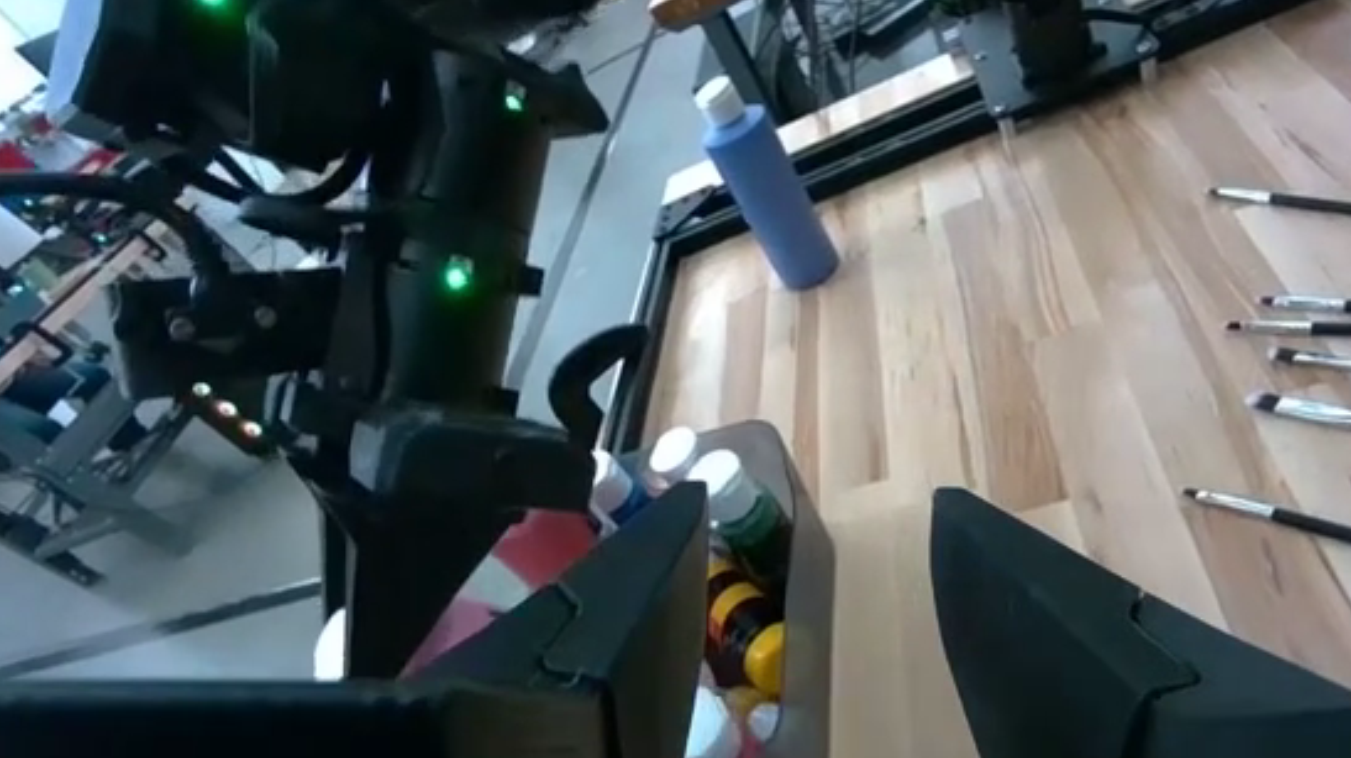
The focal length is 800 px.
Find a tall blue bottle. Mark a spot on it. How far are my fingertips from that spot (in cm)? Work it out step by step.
Where the fingertips would meet: at (825, 536), depth: about 11.0 cm
Tall blue bottle: at (742, 144), depth: about 55.0 cm
Forward = object depth - fingertip depth = 55.0 - 11.0 = 44.0 cm
Right of the fingertips: about -1.6 cm
Down from the fingertips: about -19.3 cm
Distance = sqrt(forward^2 + right^2 + down^2) = sqrt(44.0^2 + (-1.6)^2 + (-19.3)^2) = 48.1 cm
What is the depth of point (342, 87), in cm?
21.4
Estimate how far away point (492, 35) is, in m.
0.254
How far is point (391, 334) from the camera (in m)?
0.235
